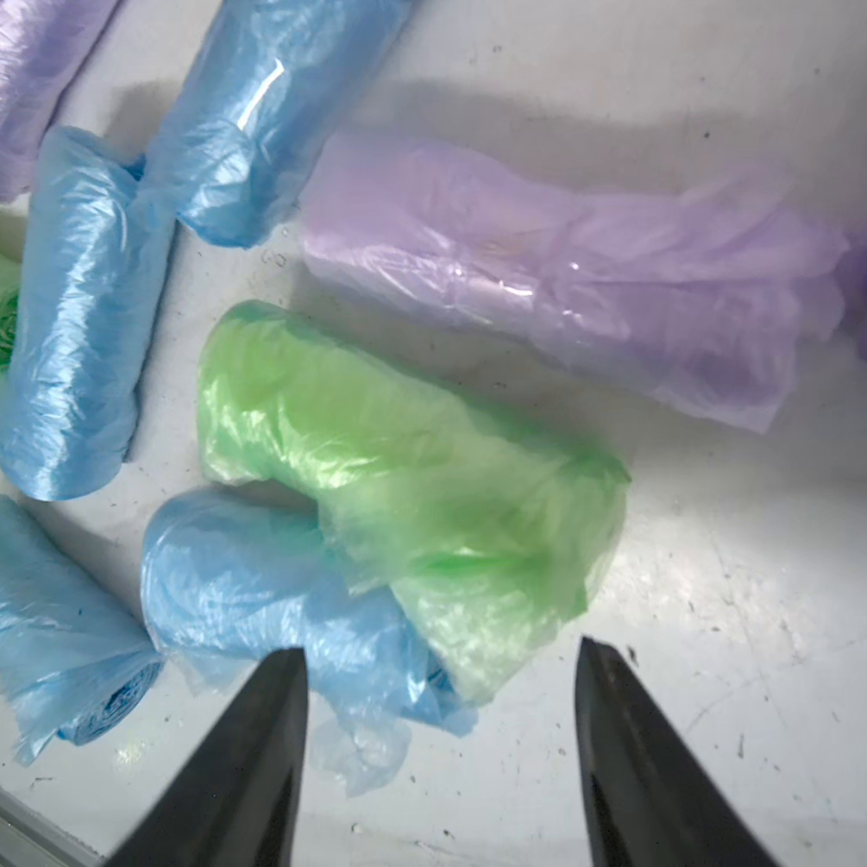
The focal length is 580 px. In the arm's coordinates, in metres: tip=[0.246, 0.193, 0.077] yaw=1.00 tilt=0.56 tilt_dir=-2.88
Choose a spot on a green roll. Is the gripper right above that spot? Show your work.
Green roll: at (411, 495)
Where the gripper would land: (486, 617)
Error right in the image ≈ -0.017 m
Error up in the image ≈ 0.020 m
Image right, in the arm's axes = (cos(yaw), sin(yaw)) = (cos(1.00), sin(1.00)) = (0.540, 0.841)
Image up, in the arm's axes = (-sin(yaw), cos(yaw)) = (-0.841, 0.540)
Move = error right × image right + error up × image up = -0.017 × (0.540, 0.841) + 0.020 × (-0.841, 0.540) = (-0.026, -0.003) m
New position = tip + move = (0.246, 0.193) + (-0.026, -0.003) = (0.220, 0.190) m
Length of the move = √((-0.026)² + (-0.003)²) = 0.026 m
Lined up (within 0.02 m)? 0.026 ≥ 0.02, so no
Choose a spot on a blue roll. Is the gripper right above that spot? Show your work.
Blue roll: at (258, 595)
Where the gripper would land: (486, 617)
Error right in the image ≈ -0.066 m
Error up in the image ≈ -0.014 m (as if seen from straight overhead; perspective puts the point's pixel above the landing spot)
Image right, in the arm's axes = (cos(yaw), sin(yaw)) = (cos(1.00), sin(1.00)) = (0.540, 0.841)
Image up, in the arm's axes = (-sin(yaw), cos(yaw)) = (-0.841, 0.540)
Move = error right × image right + error up × image up = -0.066 × (0.540, 0.841) + (-0.014) × (-0.841, 0.540) = (-0.024, -0.063) m
New position = tip + move = (0.246, 0.193) + (-0.024, -0.063) = (0.222, 0.130) m
Length of the move = √((-0.024)² + (-0.063)²) = 0.067 m
Lined up (within 0.02 m)? 0.067 ≥ 0.02, so no
